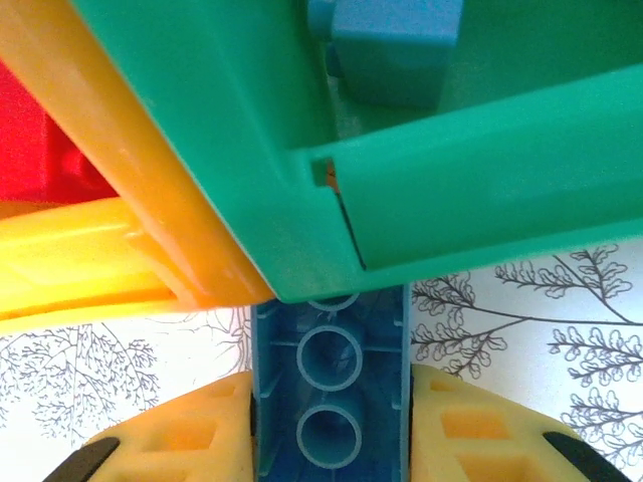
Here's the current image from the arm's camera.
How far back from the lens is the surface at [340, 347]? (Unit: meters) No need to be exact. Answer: 0.09 m
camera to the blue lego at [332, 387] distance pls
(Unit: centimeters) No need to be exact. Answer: 8 cm
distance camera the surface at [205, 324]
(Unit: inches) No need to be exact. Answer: 4 in
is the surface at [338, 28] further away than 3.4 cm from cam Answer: Yes
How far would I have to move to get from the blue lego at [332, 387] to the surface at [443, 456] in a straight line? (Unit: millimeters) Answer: 25 mm
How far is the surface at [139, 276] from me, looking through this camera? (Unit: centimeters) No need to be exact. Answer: 7 cm
